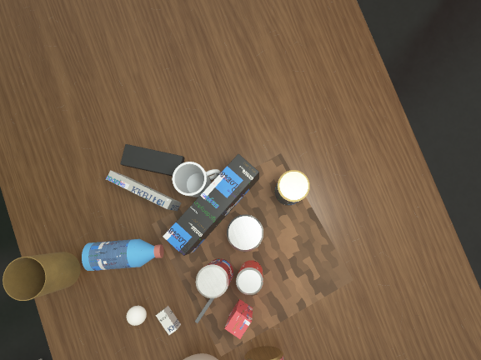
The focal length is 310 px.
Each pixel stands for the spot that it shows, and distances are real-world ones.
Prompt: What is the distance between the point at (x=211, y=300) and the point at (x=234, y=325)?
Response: 0.093 meters.

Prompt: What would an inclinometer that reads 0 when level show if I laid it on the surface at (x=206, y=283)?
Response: 0°.

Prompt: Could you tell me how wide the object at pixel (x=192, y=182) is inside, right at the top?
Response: 0.063 meters.

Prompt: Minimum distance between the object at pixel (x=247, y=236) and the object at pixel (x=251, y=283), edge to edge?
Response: 0.023 meters.

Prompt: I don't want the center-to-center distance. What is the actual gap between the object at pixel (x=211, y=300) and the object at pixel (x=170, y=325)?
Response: 0.043 meters.

